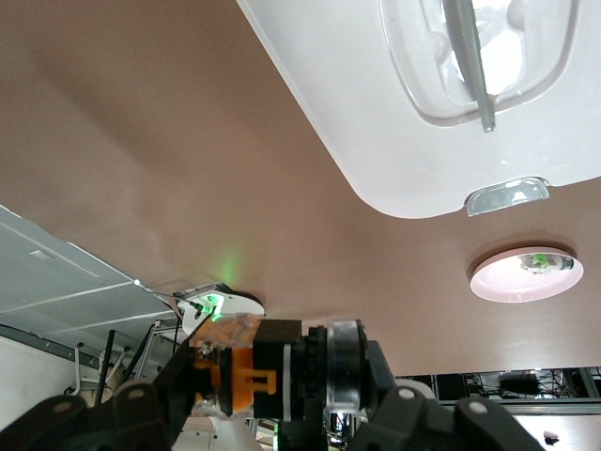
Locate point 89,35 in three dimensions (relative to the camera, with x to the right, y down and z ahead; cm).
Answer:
(-23.0, -20.9, 38.7)

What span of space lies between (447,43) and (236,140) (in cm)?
32.3

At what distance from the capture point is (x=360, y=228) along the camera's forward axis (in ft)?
2.035

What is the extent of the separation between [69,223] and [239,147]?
0.411 m

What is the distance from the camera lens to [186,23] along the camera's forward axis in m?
0.369

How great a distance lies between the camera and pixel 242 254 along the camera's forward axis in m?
0.714

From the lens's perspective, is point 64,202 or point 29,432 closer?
point 29,432

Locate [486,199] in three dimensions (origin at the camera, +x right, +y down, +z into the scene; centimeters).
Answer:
(16.2, -2.6, 31.9)

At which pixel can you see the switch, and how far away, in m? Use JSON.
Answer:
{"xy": [249, 376], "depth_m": 0.128}

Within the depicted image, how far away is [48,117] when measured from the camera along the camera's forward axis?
18.96 inches

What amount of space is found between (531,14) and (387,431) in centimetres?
23.2

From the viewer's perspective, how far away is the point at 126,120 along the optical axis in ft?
1.559

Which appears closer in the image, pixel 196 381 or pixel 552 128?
pixel 196 381

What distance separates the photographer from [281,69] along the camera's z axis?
0.242 m

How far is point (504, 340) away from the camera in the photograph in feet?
3.146

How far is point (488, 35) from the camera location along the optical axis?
0.696 ft

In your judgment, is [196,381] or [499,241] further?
[499,241]

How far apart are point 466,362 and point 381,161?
1039 millimetres
